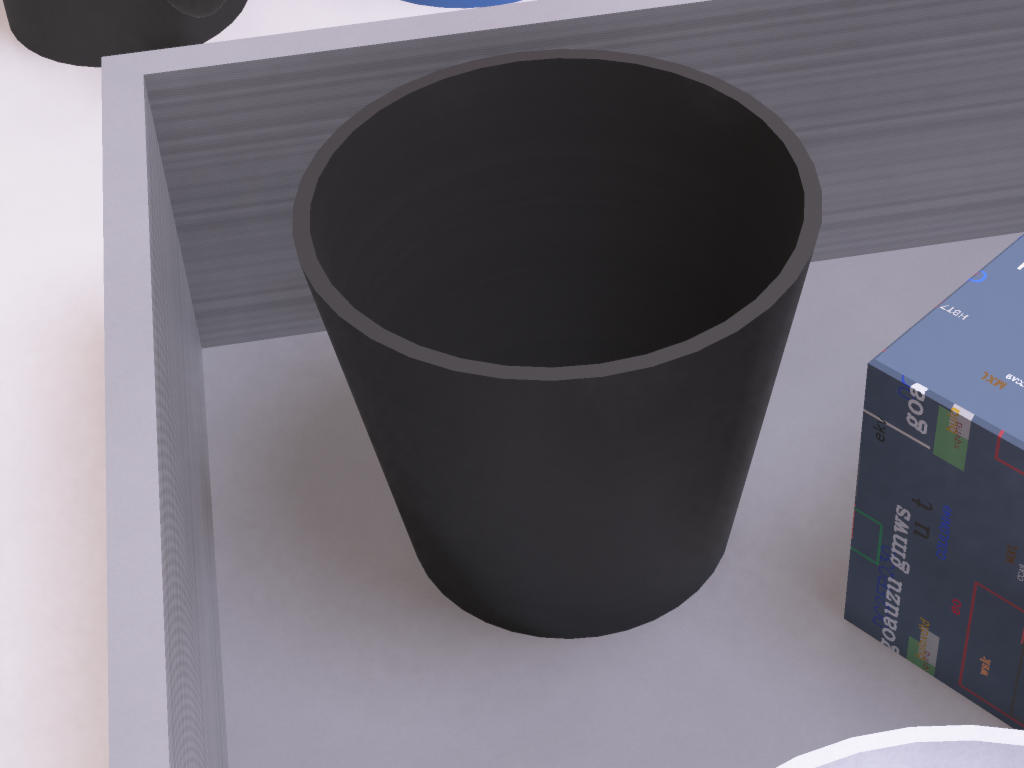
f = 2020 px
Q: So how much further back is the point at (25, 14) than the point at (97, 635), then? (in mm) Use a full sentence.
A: The additional distance from the camera to the point at (25, 14), beyond the point at (97, 635), is 139 millimeters.
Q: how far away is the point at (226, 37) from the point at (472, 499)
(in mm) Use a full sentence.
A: The 3D distance between the point at (472, 499) and the point at (226, 37) comes to 231 millimeters.
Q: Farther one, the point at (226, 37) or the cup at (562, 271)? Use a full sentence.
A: Checking the point at (226, 37) against the cup at (562, 271), the farther from the camera turns out to be the point at (226, 37).
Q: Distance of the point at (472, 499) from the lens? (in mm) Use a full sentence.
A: The camera is separated from the point at (472, 499) by 345 millimeters.
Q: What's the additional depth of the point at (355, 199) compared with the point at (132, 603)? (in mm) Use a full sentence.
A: Along the viewing axis, the point at (355, 199) lies beyond the point at (132, 603) by 73 millimeters.
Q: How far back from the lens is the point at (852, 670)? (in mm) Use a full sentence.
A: Looking through the camera, the point at (852, 670) is about 368 millimeters away.
